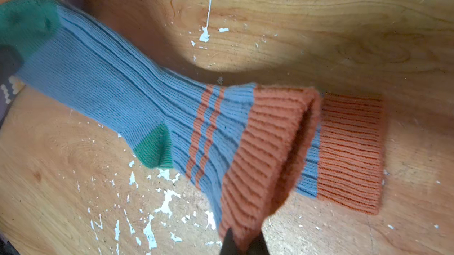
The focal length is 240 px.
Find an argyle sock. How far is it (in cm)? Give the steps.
Position in the image: (342, 178)
Opposite edges: (336, 203), (366, 97)
Apparent span = √((366 − 336)² + (203 − 97)²) = 110 px
Physical span ≈ 7.4 cm
Distance = focal length × physical span / apparent span = 240 × 7.4 / 110 = 16.1 cm
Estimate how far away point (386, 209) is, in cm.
16.3
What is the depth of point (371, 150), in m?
0.166
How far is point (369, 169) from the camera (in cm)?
16.7
